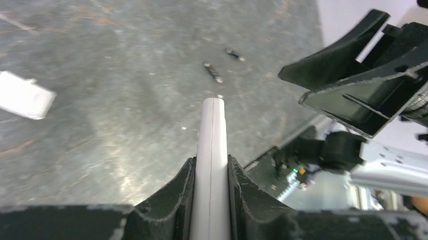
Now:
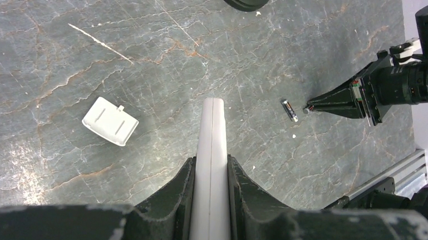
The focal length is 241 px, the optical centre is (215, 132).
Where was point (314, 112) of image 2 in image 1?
[238, 73]
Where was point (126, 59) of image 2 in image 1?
[26, 29]
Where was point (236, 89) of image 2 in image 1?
[156, 55]
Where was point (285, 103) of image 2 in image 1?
[208, 66]
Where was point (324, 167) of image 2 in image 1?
[252, 122]
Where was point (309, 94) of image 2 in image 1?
[230, 56]
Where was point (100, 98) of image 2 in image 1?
[4, 72]
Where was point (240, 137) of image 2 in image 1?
[166, 101]
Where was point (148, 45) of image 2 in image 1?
[51, 14]
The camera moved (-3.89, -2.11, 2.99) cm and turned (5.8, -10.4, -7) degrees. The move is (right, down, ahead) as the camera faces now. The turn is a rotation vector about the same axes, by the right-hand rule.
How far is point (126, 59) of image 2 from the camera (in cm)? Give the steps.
Match in image 1: (26, 29)
Lens distortion: small
With the camera's turn undone = (26, 29) rotated by (-5.8, 10.4, 7) degrees = (104, 49)
Disparity in x = 104 - 126 = -22 px
Pixels from centre = 104 - 215 = -111 px
Depth = (focal length * move right - pixels from centre * move ahead) / disparity = (241 * (-3.89) - (-111) * 2.99) / (-22) = (-937.49 - (-331.89)) / (-22) = -605.6 / (-22) = 27.5 cm
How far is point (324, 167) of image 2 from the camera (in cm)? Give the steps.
Match in image 1: (252, 122)
Lens distortion: small
With the camera's turn undone = (252, 122) rotated by (-5.8, 10.4, 7) degrees = (298, 154)
Disparity in x = 298 - 324 = -26 px
Pixels from centre = 298 - 215 = 83 px
Depth = (focal length * move right - pixels from centre * move ahead) / disparity = (241 * (-3.89) - 83 * 2.99) / (-26) = (-937.49 - 248.17) / (-26) = -1185.66 / (-26) = 45.6 cm
